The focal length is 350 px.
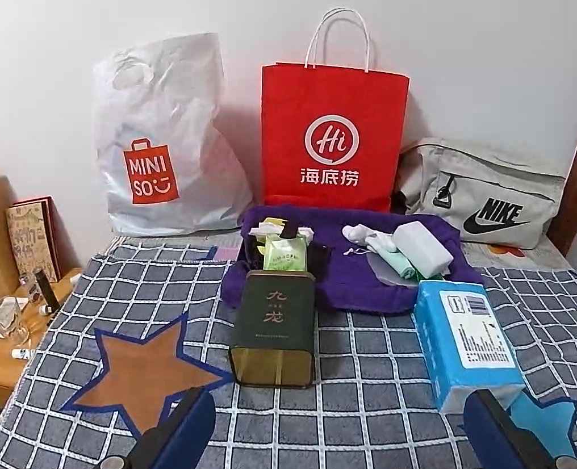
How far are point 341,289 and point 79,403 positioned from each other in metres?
0.334

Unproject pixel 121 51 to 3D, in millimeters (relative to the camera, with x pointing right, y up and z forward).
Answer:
(-245, 270, 412)

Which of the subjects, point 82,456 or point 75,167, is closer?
point 82,456

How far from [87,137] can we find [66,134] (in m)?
0.064

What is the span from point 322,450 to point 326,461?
0.012m

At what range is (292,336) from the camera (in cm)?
31.2

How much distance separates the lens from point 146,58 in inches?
16.04

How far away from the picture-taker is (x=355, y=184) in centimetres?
58.1

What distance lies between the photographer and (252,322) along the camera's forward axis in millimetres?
330

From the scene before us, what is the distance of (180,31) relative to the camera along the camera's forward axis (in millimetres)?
560

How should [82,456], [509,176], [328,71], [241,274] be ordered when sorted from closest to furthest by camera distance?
[82,456] → [241,274] → [328,71] → [509,176]

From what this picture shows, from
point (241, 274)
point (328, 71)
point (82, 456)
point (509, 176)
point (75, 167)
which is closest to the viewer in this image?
point (82, 456)

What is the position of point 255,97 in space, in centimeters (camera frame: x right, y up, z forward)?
(-6.8, 26.1, 62.7)

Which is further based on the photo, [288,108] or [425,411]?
[288,108]

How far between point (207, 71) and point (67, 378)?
42.6 centimetres

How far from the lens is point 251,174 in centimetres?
67.5

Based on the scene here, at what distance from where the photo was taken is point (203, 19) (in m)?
0.549

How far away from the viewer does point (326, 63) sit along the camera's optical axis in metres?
0.591

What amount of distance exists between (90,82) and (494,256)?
874 mm

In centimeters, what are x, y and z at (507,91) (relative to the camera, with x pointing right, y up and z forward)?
(43.0, 32.2, 57.9)

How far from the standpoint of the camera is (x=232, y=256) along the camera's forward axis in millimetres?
530

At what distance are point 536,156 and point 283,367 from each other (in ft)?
2.383
